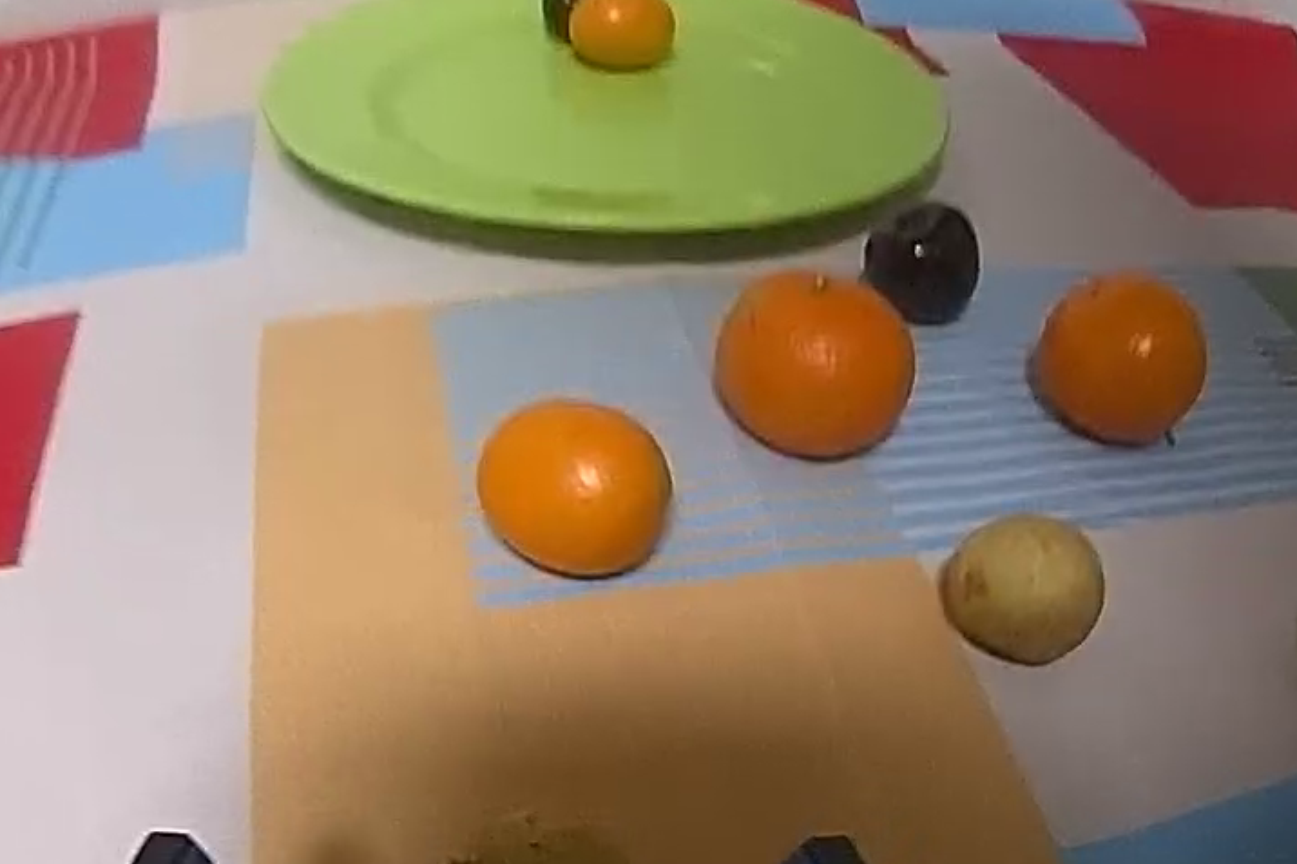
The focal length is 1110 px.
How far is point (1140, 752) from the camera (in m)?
0.17
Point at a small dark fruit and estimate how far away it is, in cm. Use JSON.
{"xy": [926, 259], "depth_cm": 24.6}
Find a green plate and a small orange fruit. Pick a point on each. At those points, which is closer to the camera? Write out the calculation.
Green plate: at (433, 96), depth ≈ 34.7 cm
Small orange fruit: at (816, 357), depth ≈ 20.8 cm
Depths: 20.8 < 34.7
Closer: small orange fruit
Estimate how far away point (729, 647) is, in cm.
19.3
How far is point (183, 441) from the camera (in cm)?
23.6
